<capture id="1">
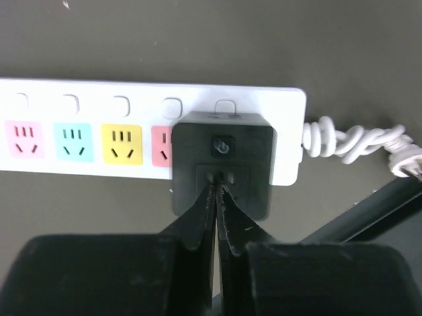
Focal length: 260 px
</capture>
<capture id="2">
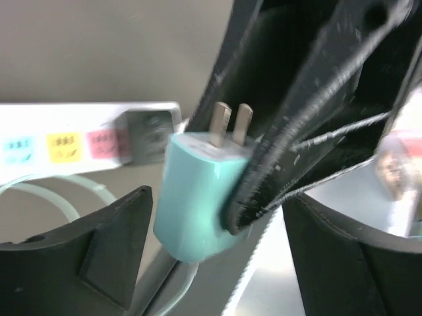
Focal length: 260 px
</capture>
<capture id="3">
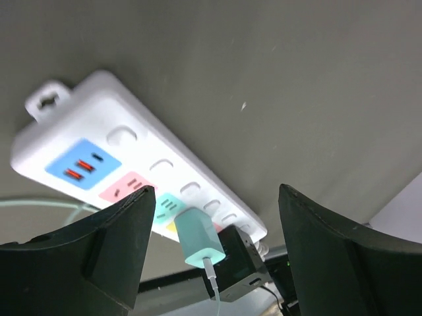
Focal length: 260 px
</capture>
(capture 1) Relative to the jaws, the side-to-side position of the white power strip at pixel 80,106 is 10.9 cm to the left.
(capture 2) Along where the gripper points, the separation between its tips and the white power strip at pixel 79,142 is 11.8 cm.
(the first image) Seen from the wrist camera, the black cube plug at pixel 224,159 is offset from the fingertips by 0.4 cm to the right.
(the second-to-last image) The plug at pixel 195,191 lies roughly 6.6 cm from the fingertips.
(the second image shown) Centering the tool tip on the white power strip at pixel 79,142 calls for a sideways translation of 15.5 cm to the left.
